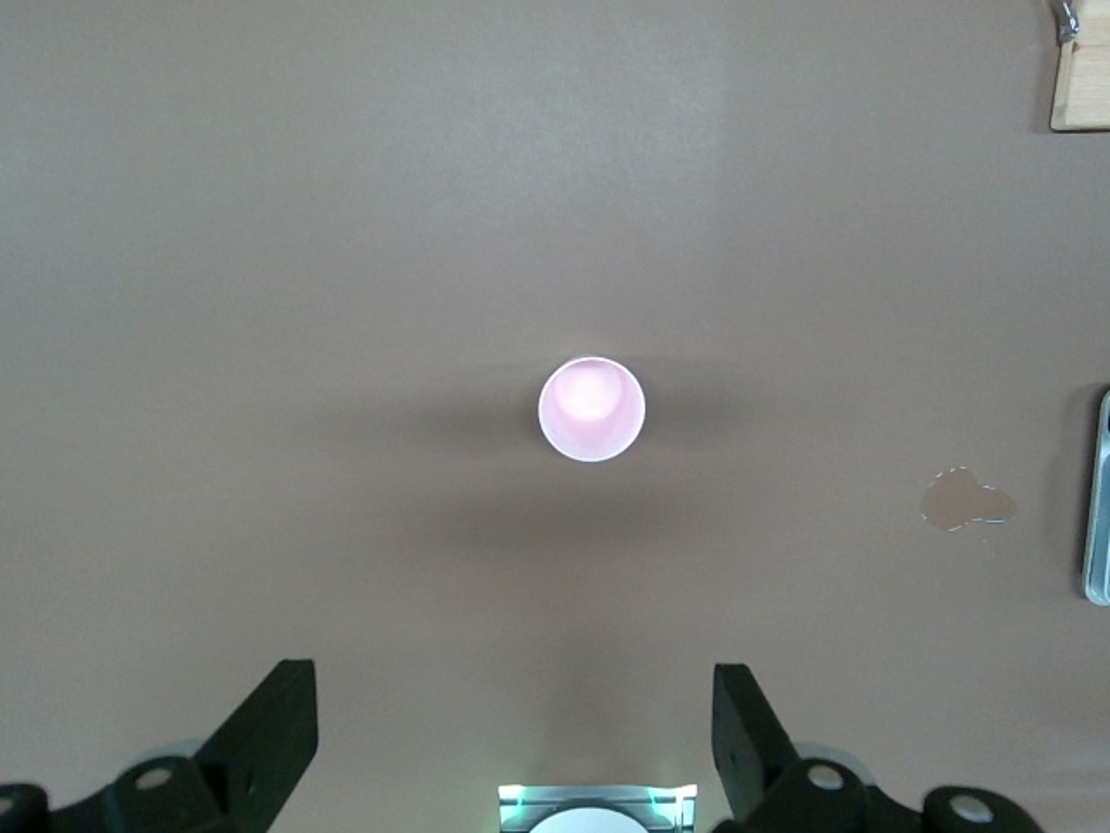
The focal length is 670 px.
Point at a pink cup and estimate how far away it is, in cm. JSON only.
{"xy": [590, 410], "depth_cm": 56.2}
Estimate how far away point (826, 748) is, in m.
0.65
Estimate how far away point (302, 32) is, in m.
0.49
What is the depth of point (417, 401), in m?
0.56
